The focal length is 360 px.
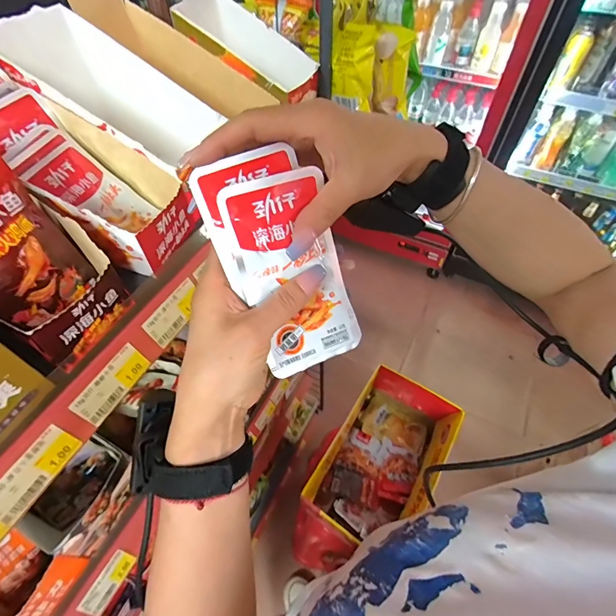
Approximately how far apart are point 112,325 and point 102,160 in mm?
162

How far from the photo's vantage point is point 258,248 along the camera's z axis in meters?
0.225

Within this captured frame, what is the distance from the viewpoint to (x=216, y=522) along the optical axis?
227mm

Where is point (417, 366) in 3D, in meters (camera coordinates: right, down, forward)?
(0.508, 0.269, 1.689)

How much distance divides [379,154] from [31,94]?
293 millimetres

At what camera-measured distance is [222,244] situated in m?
0.224

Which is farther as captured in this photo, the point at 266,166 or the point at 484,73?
the point at 484,73

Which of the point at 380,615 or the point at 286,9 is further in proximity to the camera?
the point at 286,9

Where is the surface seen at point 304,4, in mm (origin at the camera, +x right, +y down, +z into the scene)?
(-4, -355, 418)

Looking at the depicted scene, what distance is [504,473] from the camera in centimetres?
150.2

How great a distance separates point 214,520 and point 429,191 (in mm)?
270

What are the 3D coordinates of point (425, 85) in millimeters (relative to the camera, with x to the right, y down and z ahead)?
(502, -952, 1538)

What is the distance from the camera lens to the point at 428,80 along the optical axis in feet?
5.029

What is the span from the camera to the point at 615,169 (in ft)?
4.676

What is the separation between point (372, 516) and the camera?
0.812 meters

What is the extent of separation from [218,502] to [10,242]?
0.210m

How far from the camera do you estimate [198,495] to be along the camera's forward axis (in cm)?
21.9

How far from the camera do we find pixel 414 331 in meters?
1.725

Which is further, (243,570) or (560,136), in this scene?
(560,136)

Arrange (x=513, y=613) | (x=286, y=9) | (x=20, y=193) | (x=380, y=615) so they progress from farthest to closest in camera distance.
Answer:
1. (x=286, y=9)
2. (x=20, y=193)
3. (x=380, y=615)
4. (x=513, y=613)

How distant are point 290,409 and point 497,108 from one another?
4.383 feet

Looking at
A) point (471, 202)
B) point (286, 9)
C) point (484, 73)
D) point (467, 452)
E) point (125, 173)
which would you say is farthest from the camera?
point (467, 452)

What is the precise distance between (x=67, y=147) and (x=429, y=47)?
1557 millimetres
